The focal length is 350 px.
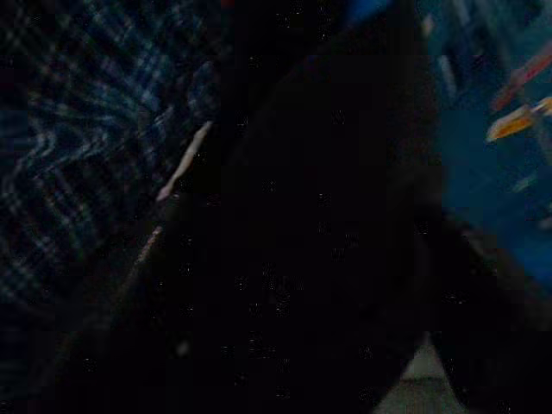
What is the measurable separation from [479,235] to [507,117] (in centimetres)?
36.2

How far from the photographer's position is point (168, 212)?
3.21 inches

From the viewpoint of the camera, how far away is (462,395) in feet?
0.225

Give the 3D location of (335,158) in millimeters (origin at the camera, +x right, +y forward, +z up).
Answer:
(15, 91, 12)

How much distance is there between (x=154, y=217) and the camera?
0.258 ft

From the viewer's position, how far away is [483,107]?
40.0 cm

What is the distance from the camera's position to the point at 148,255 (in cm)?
6.8

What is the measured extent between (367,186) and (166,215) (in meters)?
0.051

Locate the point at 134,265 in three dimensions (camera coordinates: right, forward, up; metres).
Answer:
(-0.026, 0.065, -0.012)

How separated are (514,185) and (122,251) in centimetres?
38.5

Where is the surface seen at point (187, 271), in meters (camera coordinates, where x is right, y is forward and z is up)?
(-0.021, 0.081, -0.016)

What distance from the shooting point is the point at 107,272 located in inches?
2.50

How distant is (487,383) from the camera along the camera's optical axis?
6.5 centimetres

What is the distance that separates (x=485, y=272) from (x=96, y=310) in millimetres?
72

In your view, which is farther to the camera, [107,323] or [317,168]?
[317,168]

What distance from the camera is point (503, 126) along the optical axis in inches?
14.57

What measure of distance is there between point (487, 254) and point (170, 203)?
0.071 meters

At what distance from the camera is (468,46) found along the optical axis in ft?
1.432

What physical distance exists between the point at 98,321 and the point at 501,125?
1.402 ft
